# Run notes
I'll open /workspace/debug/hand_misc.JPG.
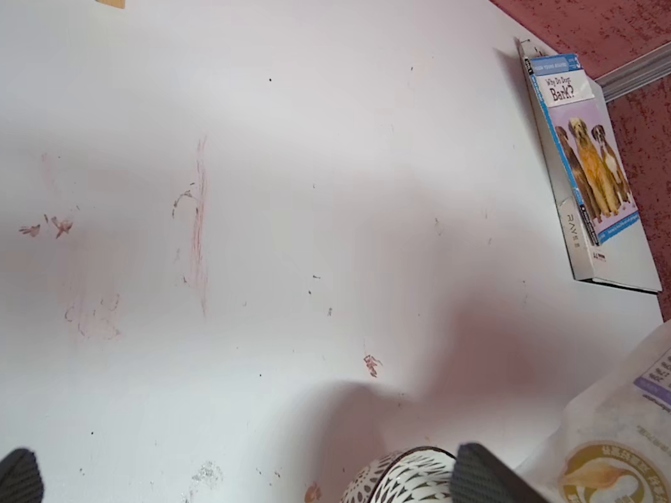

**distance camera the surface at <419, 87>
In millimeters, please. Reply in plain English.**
I'd estimate 465 mm.

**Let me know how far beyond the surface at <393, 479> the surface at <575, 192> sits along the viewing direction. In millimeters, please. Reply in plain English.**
My estimate is 283 mm.

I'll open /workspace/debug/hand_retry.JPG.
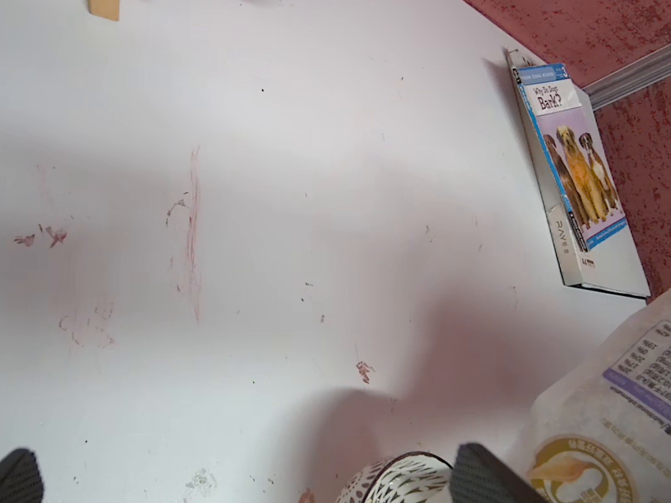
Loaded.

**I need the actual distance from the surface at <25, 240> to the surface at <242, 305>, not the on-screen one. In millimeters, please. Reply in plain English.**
About 133 mm, straight-line.

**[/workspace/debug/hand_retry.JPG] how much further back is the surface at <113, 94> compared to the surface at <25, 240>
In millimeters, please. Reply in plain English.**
That's about 49 mm.

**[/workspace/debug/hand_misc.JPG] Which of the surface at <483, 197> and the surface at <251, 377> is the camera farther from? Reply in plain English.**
It's the surface at <483, 197>.

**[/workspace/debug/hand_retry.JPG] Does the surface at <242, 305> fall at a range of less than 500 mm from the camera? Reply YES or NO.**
YES

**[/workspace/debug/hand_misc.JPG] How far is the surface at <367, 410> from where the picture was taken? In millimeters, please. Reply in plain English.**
It's 319 mm away.

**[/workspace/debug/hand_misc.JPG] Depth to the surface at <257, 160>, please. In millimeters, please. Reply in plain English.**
Close to 302 mm.

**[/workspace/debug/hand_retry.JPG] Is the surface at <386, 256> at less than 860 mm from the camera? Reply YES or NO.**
YES

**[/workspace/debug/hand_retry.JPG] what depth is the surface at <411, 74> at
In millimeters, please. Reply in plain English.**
About 483 mm from the camera.

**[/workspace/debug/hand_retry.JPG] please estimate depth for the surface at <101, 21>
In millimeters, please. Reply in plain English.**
I'd say 250 mm.

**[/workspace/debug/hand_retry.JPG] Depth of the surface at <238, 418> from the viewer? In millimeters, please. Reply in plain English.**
Estimated at 257 mm.

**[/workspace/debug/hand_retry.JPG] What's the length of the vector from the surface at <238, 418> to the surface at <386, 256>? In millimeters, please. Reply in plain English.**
Around 182 mm, point to point.

